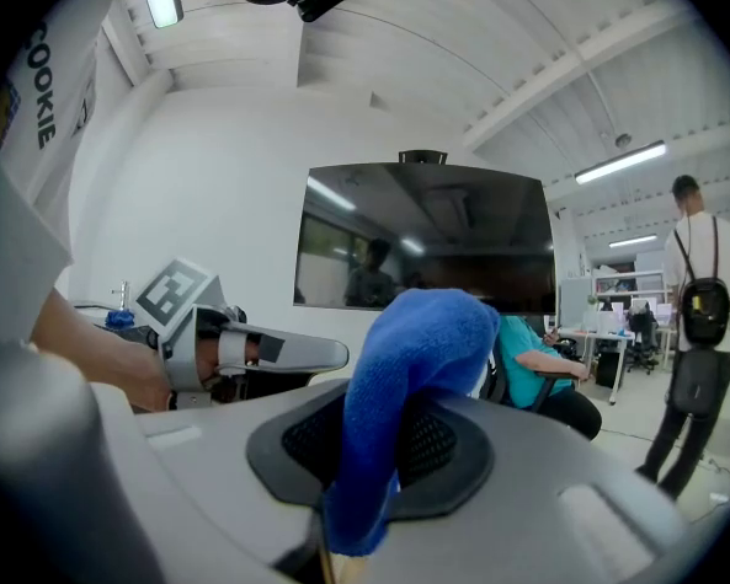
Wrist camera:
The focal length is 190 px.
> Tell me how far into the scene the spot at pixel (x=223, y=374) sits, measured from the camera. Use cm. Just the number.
11.2
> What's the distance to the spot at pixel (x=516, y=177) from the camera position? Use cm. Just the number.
66.8
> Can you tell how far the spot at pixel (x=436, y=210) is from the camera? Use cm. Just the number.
72.9
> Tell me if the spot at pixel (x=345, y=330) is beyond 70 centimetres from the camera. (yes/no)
Yes
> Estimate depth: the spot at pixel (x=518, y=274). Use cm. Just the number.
65.9
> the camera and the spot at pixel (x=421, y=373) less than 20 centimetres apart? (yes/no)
Yes
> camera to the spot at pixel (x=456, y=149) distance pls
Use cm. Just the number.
150.9
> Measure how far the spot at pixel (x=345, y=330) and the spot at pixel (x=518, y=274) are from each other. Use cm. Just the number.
98.6
